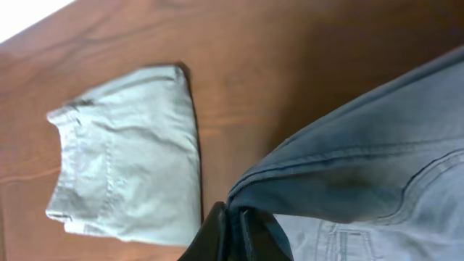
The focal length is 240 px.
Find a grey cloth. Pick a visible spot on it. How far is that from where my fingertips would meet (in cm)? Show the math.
Where the fingertips would meet: pixel (231, 214), depth ~ 9.5 cm
Grey cloth: pixel (126, 196), depth ~ 38.4 cm
Ahead = object depth - fingertip depth = 38.4 - 9.5 = 28.9 cm
Right of the fingertips ~ -17.5 cm
Down from the fingertips ~ 7.3 cm
Distance = sqrt(ahead**2 + right**2 + down**2) = sqrt(28.9**2 + (-17.5)**2 + 7.3**2) = 34.6 cm
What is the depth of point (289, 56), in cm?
33.3
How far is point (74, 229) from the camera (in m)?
0.406
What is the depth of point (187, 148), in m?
0.361
